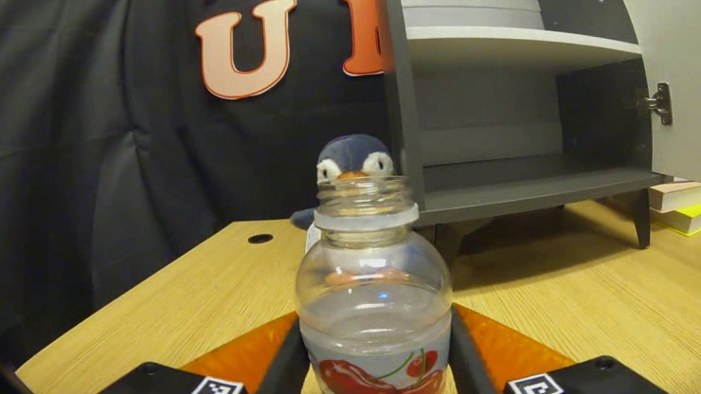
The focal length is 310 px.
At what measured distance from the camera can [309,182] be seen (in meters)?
0.790

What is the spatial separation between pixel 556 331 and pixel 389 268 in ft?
0.917

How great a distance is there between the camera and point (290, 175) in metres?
0.790

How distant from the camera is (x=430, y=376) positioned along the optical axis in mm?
100

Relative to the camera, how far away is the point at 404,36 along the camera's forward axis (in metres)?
0.255

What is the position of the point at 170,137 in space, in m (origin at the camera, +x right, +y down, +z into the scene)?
(-0.560, -0.192, 0.799)

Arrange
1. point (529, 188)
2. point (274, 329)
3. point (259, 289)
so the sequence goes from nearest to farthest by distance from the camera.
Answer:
point (274, 329) → point (529, 188) → point (259, 289)

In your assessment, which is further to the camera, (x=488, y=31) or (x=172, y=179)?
(x=172, y=179)

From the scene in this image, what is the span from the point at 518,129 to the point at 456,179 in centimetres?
23.2

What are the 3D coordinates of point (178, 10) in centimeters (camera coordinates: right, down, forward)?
(-58.3, -66.2, 68.7)

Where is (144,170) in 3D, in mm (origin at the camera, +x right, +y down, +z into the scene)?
(-632, -74, 769)

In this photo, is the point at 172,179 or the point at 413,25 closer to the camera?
the point at 413,25

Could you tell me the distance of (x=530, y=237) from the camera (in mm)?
472

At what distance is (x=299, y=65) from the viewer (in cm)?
70.7

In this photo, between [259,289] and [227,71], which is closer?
[259,289]

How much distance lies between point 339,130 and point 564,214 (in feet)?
1.901

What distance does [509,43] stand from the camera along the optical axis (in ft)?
0.862

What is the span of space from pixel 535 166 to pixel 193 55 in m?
0.937

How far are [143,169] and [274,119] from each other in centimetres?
45.7

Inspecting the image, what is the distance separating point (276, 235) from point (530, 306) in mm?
557

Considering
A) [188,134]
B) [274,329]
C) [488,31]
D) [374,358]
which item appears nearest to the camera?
[374,358]

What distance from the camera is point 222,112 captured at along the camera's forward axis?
761 millimetres

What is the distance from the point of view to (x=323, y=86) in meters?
0.716
